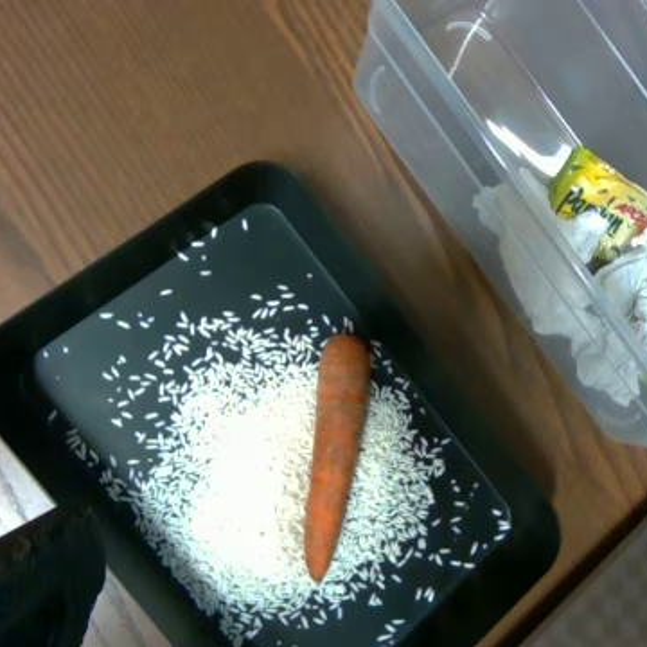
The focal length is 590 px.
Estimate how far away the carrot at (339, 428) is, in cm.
31.6
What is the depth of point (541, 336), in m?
0.361
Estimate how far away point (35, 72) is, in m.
0.317
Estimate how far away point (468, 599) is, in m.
0.335
